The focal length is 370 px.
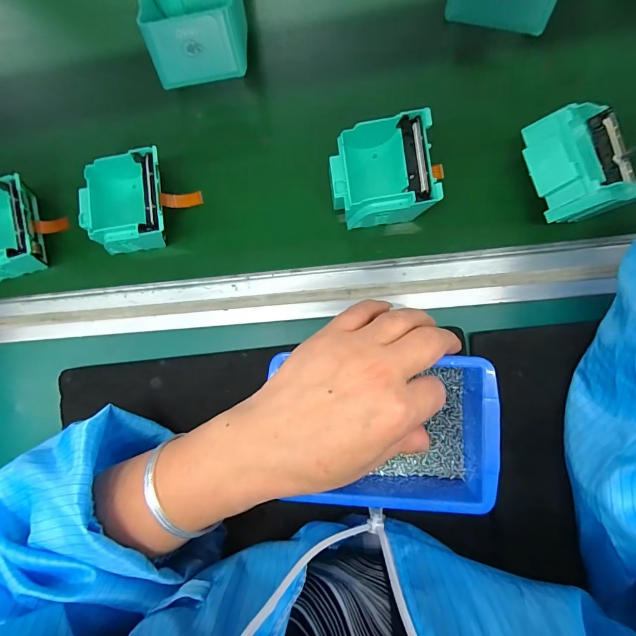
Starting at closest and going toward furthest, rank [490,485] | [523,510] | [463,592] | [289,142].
[463,592] → [490,485] → [523,510] → [289,142]

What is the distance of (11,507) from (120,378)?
0.360 ft

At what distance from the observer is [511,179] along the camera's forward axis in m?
0.303

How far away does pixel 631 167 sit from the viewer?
0.882 feet

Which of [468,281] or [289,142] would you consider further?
[289,142]

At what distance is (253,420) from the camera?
0.697 ft

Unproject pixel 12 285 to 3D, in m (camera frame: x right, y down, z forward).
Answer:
(-0.318, -0.034, 0.382)

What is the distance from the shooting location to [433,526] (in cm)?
29.3

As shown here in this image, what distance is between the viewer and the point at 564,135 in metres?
0.247

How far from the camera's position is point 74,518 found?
0.202 m

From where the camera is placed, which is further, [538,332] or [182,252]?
[182,252]

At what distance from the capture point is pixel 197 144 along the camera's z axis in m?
0.352

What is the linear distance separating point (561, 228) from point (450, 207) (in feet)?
0.291

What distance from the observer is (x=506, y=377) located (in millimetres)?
284

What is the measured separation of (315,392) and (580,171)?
0.744 feet

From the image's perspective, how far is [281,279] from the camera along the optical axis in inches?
12.57

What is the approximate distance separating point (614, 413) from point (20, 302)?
1.600 ft

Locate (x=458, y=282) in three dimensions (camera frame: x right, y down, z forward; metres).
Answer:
(0.114, -0.029, 0.296)

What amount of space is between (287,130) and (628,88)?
27.5 cm

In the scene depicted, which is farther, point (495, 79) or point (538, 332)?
point (495, 79)

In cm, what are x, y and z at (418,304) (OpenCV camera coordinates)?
(8.1, -1.1, 29.3)

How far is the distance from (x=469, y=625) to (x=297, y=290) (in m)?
0.238

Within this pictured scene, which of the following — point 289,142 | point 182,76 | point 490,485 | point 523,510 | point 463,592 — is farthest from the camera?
point 289,142
